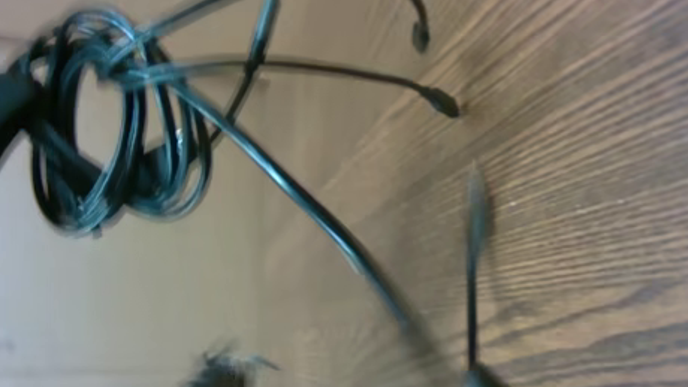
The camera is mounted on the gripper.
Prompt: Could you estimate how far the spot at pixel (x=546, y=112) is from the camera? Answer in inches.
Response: 8.4 inches

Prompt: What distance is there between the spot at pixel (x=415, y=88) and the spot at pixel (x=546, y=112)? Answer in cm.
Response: 14.0 centimetres

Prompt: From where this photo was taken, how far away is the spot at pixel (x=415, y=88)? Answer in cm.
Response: 34.1 centimetres

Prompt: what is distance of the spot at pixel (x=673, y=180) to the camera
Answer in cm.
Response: 15.3 centimetres

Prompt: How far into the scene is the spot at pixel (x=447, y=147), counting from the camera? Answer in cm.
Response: 29.5 centimetres

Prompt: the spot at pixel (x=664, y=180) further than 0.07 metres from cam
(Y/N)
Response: Y

